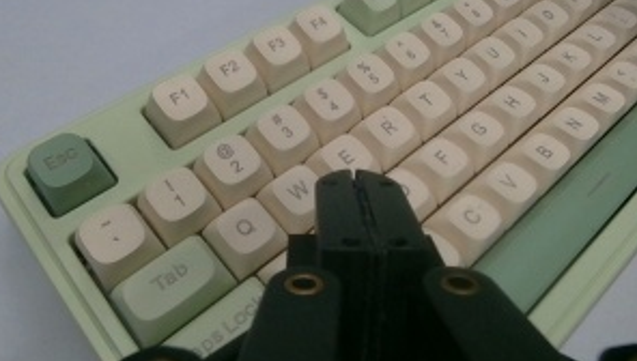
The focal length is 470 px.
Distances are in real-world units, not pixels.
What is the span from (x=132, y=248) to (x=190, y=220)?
0.053 ft

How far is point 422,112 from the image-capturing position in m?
0.15

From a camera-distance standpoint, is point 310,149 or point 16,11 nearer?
point 310,149

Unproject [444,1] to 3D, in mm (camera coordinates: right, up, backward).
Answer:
(51, 73, -192)

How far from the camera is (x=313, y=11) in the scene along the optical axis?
0.543ft

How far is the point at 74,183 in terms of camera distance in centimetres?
12.3

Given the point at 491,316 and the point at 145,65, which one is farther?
the point at 145,65

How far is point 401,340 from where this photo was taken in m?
0.08

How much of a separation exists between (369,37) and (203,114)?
0.07 metres

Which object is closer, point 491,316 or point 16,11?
point 491,316

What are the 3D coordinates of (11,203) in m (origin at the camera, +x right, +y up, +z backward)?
(-0.086, -0.006, -0.126)

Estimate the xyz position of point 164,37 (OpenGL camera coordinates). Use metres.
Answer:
(-0.070, 0.065, -0.209)

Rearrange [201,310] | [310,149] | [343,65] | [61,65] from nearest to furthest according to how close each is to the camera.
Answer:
[201,310] < [310,149] < [343,65] < [61,65]

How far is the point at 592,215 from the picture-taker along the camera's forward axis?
0.14 meters

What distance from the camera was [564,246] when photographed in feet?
0.44

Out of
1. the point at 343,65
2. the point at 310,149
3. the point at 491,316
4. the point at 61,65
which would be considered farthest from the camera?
the point at 61,65

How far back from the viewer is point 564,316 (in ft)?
0.42

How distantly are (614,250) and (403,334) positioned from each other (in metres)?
0.10

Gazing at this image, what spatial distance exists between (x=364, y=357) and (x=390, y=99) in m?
0.10

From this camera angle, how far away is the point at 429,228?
13.2 centimetres

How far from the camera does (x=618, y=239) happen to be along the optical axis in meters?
0.14

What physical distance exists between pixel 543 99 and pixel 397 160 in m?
0.06
